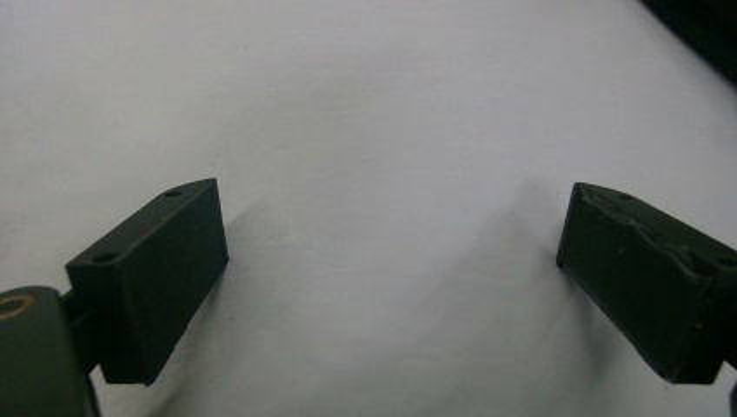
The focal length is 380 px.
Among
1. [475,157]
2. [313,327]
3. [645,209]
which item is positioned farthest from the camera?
[475,157]

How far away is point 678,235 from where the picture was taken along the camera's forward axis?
0.06 m

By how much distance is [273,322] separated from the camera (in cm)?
9.3

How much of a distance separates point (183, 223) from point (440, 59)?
0.10 metres

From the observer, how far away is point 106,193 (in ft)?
0.35

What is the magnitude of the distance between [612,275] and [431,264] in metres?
0.04

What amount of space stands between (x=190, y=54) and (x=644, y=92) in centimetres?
15.5

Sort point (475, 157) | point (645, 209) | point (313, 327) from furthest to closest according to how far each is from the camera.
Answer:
point (475, 157) → point (313, 327) → point (645, 209)

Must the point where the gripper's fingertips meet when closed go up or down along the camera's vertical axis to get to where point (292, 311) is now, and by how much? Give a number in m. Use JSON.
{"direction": "down", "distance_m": 0.030}

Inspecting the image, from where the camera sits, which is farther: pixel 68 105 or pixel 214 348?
pixel 68 105

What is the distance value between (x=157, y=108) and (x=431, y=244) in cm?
9.5

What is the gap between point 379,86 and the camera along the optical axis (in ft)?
0.41

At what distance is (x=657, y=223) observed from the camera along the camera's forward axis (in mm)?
66

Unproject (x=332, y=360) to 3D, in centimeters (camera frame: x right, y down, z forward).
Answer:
(-0.9, 3.6, 8.9)

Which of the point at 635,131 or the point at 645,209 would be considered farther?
the point at 635,131

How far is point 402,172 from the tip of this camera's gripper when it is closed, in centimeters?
0.9

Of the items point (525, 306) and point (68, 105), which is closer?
point (525, 306)

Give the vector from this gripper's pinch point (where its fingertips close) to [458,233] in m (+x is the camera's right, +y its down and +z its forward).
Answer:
(0.020, 0.011, -0.004)

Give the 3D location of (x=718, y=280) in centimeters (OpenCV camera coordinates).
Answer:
(5.1, 1.0, 5.5)

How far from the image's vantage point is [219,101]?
12.0 cm

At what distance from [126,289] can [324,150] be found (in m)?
0.07

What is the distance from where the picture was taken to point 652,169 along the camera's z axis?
0.12 m

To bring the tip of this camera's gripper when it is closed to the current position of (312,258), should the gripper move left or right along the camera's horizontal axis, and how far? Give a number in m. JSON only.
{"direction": "left", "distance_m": 0.020}

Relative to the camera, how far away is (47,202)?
0.341 ft

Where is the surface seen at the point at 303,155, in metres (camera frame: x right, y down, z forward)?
(-0.020, -0.016, 0.113)

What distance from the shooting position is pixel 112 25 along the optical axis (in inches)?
5.21

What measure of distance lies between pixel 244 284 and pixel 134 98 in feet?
0.24
